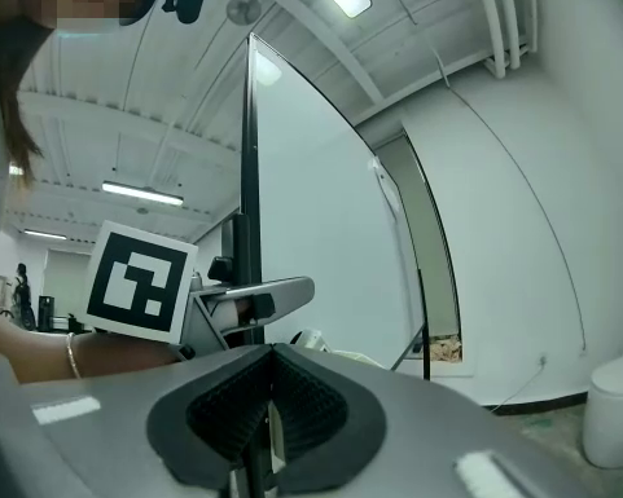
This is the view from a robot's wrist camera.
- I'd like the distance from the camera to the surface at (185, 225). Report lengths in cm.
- Approx. 377cm.
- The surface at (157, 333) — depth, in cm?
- Approx. 9cm.
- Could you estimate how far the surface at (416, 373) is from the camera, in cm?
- Approx. 132cm.
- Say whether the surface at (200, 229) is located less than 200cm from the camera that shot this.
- No.
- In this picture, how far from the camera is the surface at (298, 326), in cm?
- Approx. 23cm.
